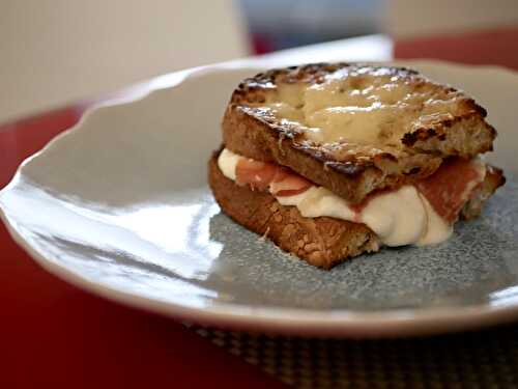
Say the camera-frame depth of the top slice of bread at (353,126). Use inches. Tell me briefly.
Estimated at 19.1 inches.

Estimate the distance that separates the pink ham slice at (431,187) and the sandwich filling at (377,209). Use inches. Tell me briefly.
The distance is about 1.1 inches.

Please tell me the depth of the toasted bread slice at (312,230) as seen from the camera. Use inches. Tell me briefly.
Maybe 18.8 inches.

